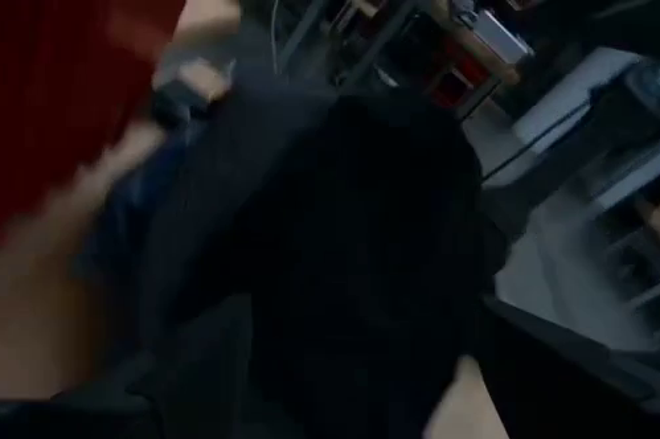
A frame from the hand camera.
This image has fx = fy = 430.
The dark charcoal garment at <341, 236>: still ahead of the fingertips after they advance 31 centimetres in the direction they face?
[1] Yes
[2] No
2

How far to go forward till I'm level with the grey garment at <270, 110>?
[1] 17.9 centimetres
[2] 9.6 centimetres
1

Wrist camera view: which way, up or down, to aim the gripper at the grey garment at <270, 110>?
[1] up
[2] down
1

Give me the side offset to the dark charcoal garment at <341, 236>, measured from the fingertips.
Left by 0.3 centimetres.

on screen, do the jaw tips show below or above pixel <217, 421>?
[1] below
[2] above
2

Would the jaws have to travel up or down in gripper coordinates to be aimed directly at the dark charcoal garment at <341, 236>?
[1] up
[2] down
2

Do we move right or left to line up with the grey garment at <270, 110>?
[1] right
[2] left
2

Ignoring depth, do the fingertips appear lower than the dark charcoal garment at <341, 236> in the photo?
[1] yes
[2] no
1

